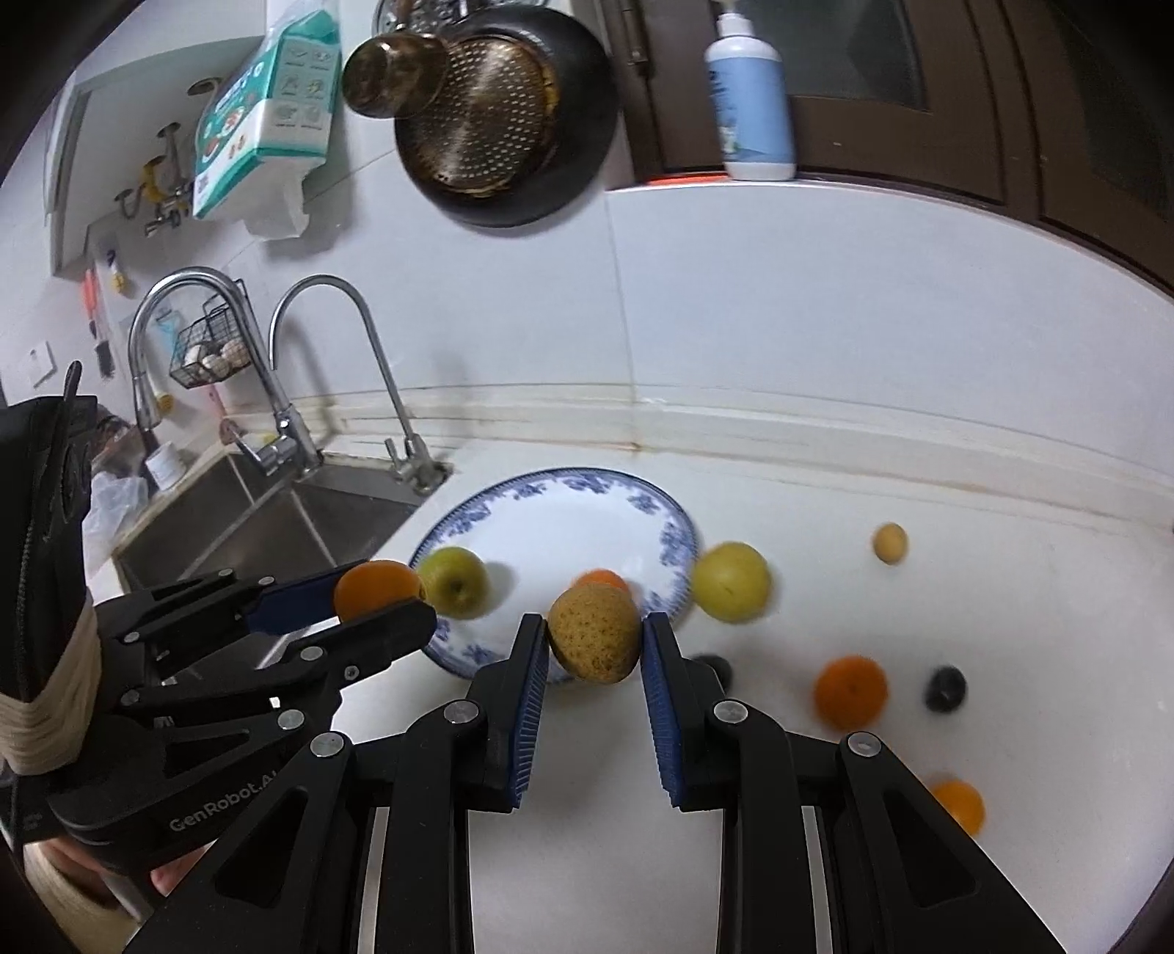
Is the speckled yellow-brown fruit at <593, 621> small enough across to fit a 6 cm opening?
Answer: Yes
Which of the tap at <413, 468> and the speckled yellow-brown fruit at <593, 621> is at the front, depth-wise?
Answer: The speckled yellow-brown fruit
what depth is the smaller at <947, 684> at
No need to be exact.
Answer: Around 17 cm
How far is the speckled yellow-brown fruit at <593, 621> located from the tap at <413, 468>? No need to be exact.
Answer: Around 39 cm
